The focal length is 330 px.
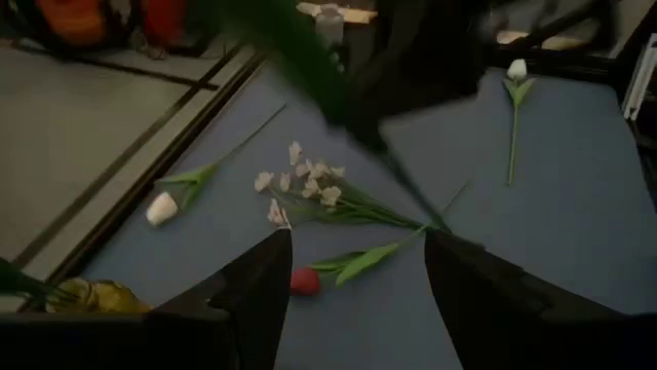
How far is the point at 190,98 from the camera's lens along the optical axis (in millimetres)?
2091

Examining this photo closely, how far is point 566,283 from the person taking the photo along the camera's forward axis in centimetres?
41.1

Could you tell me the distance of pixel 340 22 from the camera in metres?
0.633

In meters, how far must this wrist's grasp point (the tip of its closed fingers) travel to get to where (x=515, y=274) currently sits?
0.049

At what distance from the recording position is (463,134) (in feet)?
1.932

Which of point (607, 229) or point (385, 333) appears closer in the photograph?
point (385, 333)

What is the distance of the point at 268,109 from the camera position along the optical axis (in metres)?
0.637

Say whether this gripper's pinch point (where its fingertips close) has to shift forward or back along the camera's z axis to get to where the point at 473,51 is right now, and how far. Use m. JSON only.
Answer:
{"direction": "forward", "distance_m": 0.062}

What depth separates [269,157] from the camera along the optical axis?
0.554 metres

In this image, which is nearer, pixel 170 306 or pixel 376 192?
pixel 170 306

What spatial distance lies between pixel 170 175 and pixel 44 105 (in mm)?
2214

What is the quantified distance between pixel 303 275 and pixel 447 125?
0.389 metres

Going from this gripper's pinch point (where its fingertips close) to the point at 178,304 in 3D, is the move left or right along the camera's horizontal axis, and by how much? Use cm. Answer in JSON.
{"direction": "left", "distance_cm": 3.9}

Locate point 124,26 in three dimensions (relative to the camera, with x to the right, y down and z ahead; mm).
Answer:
(-1581, -1242, 2526)

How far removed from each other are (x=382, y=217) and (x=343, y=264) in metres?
0.092

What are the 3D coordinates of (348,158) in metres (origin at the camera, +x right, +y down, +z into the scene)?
(0.030, -0.048, 0.551)

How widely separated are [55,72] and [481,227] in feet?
9.577

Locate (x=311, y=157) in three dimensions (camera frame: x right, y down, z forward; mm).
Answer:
(-32, -50, 553)

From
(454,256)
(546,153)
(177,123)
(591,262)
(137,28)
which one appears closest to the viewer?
(454,256)

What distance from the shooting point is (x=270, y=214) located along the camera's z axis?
0.479m

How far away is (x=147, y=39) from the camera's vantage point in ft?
8.194

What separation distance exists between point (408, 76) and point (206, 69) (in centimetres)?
243.6

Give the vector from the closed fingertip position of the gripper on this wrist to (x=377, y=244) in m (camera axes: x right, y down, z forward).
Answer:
(0.053, 0.056, 0.338)

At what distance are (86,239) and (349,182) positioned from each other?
0.372 metres

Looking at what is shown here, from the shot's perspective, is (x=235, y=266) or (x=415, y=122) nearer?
(x=235, y=266)

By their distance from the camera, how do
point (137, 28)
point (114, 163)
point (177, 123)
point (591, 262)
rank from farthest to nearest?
point (137, 28), point (177, 123), point (114, 163), point (591, 262)

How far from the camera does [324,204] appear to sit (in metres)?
0.482
